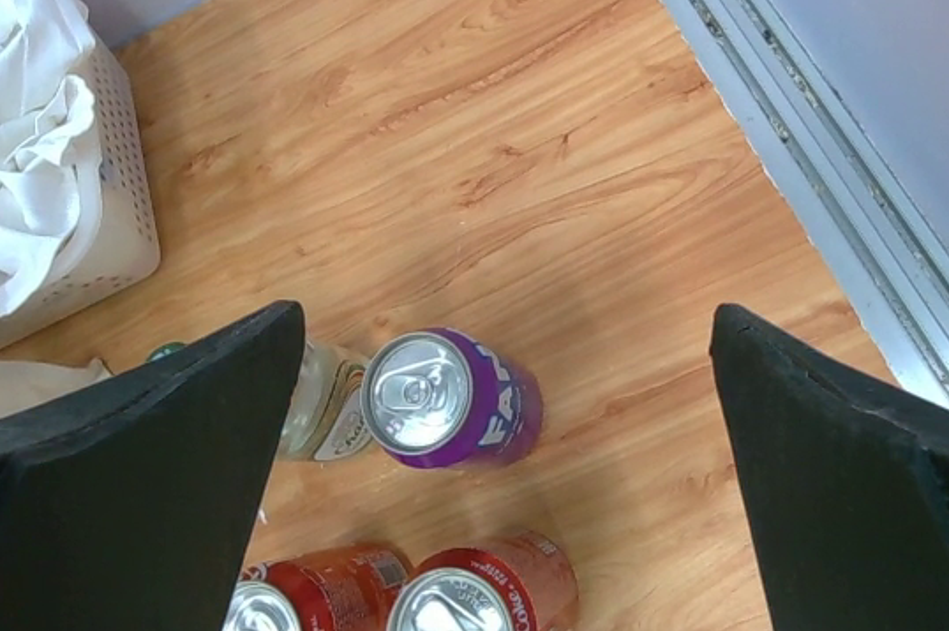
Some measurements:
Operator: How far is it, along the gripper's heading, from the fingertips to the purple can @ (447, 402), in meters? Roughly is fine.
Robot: ~0.06 meters
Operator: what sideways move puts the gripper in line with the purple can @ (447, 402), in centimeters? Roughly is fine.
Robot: Left 3 centimeters
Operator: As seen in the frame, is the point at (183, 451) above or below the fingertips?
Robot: Below
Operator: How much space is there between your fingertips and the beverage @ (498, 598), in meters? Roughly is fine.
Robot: ~0.18 meters
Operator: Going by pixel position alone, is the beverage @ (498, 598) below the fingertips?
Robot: Yes
